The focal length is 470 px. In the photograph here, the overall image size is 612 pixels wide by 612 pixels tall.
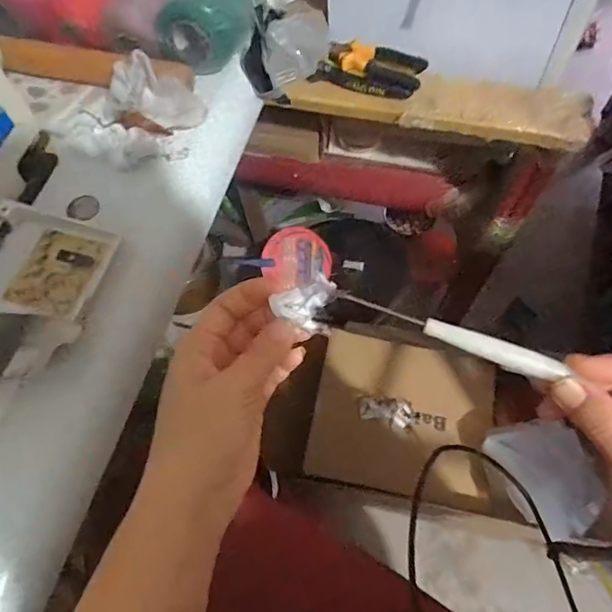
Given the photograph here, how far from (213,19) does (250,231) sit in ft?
2.205

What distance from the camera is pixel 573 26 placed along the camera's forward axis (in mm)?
509

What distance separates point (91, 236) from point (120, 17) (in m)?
0.195

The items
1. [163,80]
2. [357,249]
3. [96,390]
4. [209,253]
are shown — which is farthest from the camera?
[357,249]

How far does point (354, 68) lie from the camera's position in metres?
0.540

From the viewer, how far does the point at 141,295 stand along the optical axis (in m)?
0.358

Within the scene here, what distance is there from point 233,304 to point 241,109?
226mm

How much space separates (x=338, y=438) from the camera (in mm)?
653

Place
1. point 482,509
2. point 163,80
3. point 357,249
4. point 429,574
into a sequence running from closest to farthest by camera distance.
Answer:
point 163,80 < point 482,509 < point 429,574 < point 357,249

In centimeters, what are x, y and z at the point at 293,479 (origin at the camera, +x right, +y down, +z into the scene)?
(-1.7, 23.4, 63.6)

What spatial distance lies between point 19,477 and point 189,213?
218 millimetres

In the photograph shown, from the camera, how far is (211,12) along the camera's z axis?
14.86 inches

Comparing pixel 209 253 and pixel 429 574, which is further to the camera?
pixel 209 253

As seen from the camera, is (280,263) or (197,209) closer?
(197,209)

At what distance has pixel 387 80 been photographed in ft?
1.745

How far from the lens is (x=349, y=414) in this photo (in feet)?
2.154

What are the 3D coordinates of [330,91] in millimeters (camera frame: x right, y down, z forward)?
(29, -256, 565)

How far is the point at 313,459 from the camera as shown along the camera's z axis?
646mm

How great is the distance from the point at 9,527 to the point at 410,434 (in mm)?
483

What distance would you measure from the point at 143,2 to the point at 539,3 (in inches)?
15.69

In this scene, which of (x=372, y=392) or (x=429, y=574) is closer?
(x=372, y=392)

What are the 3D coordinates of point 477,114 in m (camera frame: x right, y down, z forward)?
(0.194, -0.216, 0.534)

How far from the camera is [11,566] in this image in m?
0.277
